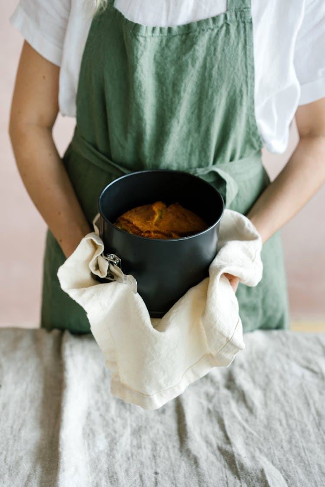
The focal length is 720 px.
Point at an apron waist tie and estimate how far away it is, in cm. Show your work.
Pixel: (219, 169)
Endpoints: (71, 147), (258, 172)
Size in the image = sqrt((258 - 71)^2 + (172 - 147)^2) = 189 px
Real size: about 31.5 cm
Depth = focal length * real size / size in the image = 720 * 31.5 / 189 = 120.0 cm
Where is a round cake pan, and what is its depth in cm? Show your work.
Pixel: (155, 254)
Endpoints: (152, 171), (171, 307)
Size in the image = sqrt((171 - 152)^2 + (307 - 171)^2) = 137 px
Real size: about 18.5 cm
Depth = focal length * real size / size in the image = 720 * 18.5 / 137 = 97.2 cm
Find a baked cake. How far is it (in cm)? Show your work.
Pixel: (161, 221)
Endpoints: (116, 220), (207, 225)
Size in the image = sqrt((207 - 116)^2 + (225 - 220)^2) = 91 px
Real size: about 12.6 cm
Depth = focal length * real size / size in the image = 720 * 12.6 / 91 = 99.7 cm
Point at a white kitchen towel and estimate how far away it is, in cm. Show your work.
Pixel: (173, 335)
Endpoints: (98, 343), (261, 278)
Size in the image = sqrt((261 - 98)^2 + (343 - 278)^2) = 175 px
Real size: about 23.7 cm
Depth = focal length * real size / size in the image = 720 * 23.7 / 175 = 97.5 cm
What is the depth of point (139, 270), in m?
0.945
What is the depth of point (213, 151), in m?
1.162
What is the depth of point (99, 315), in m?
0.964
